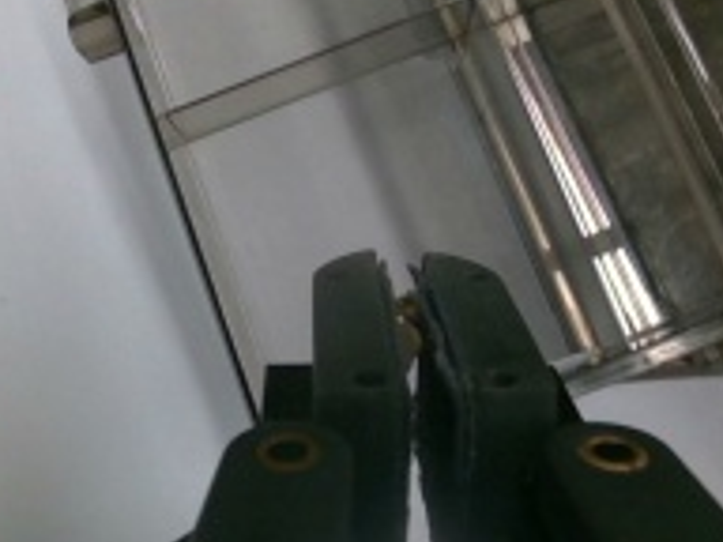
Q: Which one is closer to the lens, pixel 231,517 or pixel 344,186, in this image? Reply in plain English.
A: Pixel 231,517 sits closer.
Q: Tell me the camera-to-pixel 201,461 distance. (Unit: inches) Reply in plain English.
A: Approximately 9.0 inches.
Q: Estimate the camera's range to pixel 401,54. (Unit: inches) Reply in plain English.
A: It's about 9.7 inches away.
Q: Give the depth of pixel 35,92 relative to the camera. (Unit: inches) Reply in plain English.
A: Roughly 9.7 inches.
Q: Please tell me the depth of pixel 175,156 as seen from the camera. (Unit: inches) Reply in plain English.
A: Approximately 9.5 inches.
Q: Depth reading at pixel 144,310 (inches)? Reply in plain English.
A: Around 9.2 inches.
